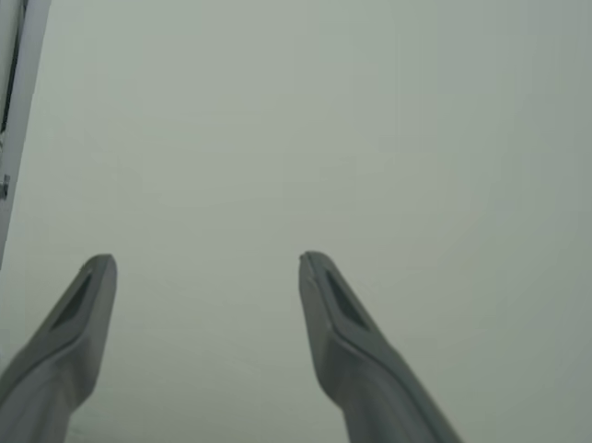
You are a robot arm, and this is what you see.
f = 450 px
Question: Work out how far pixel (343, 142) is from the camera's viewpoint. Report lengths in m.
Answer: 0.517

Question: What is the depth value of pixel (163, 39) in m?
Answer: 0.488

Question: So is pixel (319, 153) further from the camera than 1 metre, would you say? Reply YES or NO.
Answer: NO

